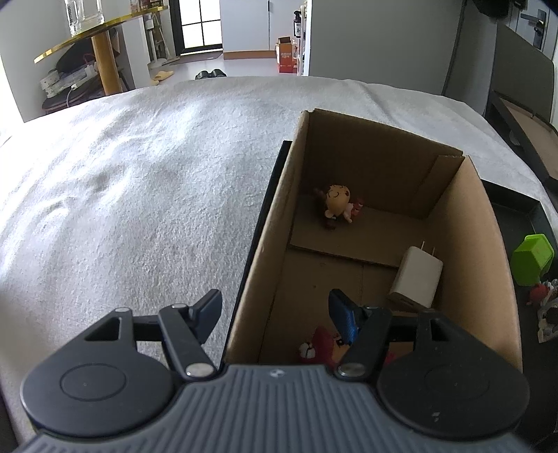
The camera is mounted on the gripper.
Q: Is point column 305, row 206 more distant from the camera than 6 in?
A: Yes
Q: Depth reading at point column 427, row 219 in inches? Roughly is fine.
A: 9 in
Q: Tell me the distance from the viewpoint to the red toy at pixel column 323, row 346. Report lengths in inches. Roughly is fine.
A: 5 in
Q: Is the distance from the camera to the doll at pixel column 337, row 205 smaller than the distance from the camera to the white charger at pixel column 416, row 277?
A: No
Q: What distance separates point column 483, row 213 from the camera in inches? Roughly is fine.
A: 5 in
